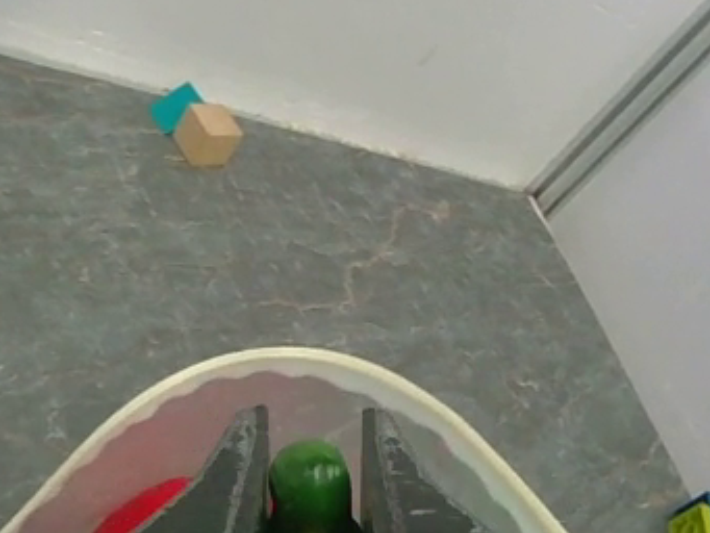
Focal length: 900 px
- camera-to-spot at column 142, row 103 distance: 63.0 centimeters
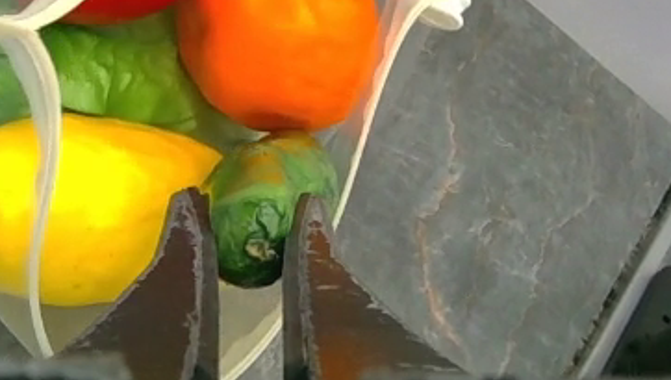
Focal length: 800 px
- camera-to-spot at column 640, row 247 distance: 56.5 centimeters
